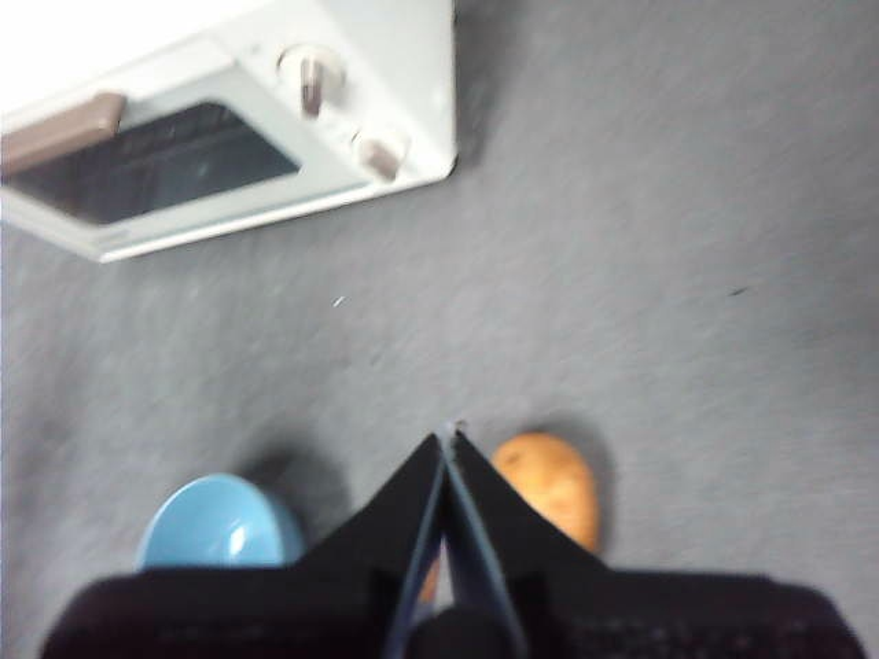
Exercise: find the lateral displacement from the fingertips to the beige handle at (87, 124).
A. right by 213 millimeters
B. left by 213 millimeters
B
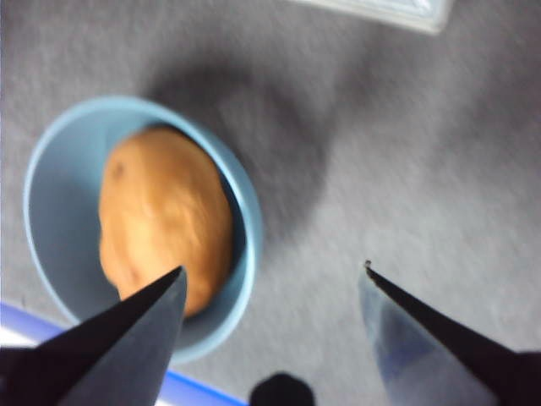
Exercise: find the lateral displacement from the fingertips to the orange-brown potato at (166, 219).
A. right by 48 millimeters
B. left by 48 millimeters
B
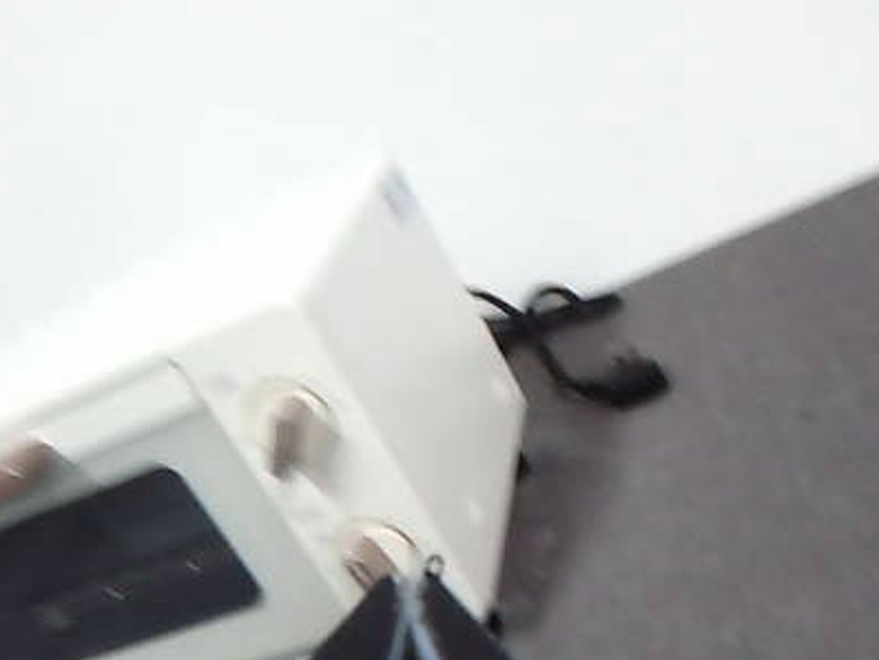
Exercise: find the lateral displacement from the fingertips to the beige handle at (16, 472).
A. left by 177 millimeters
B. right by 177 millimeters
A
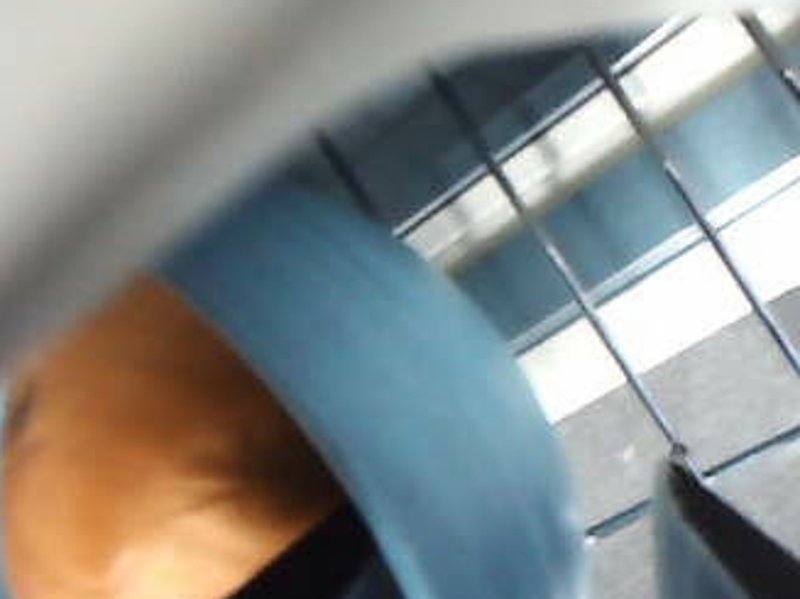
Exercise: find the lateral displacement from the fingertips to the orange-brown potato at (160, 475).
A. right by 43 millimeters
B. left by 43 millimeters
B
